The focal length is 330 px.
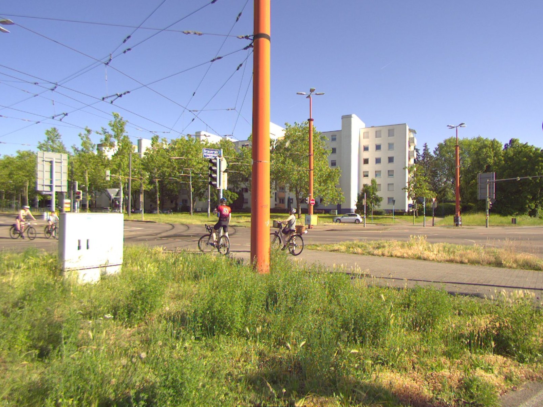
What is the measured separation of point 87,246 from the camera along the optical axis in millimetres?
6841

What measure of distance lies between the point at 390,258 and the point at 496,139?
8156 cm

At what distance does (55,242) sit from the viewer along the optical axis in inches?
264

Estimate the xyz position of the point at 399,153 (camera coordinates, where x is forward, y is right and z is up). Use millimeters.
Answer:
(69287, 26727, 10096)

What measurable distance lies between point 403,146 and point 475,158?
70.1 ft

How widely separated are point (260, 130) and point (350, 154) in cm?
6542

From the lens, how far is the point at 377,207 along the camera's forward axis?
218 ft

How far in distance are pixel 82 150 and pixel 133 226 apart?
27.8 m

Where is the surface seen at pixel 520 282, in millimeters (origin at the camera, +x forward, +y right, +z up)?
(6901, 5238, -1600)

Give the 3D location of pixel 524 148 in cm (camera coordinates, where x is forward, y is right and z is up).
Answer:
(5658, 4355, 916)

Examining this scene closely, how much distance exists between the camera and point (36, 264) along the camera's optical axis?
255 inches

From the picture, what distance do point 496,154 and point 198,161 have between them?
54.6 m

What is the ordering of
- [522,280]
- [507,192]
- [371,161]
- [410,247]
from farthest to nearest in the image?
1. [371,161]
2. [507,192]
3. [410,247]
4. [522,280]

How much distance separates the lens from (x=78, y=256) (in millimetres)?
6732

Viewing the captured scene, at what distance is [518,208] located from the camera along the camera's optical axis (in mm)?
58646

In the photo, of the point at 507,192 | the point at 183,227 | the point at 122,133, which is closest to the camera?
the point at 183,227

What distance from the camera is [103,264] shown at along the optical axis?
7.12 metres

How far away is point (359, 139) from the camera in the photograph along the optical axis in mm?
73427

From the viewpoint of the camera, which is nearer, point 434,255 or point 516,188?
point 434,255

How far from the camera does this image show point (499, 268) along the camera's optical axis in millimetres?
8663

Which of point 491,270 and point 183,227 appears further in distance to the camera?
point 183,227

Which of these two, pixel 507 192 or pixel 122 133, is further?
pixel 507 192

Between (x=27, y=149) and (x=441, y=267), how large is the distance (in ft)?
245
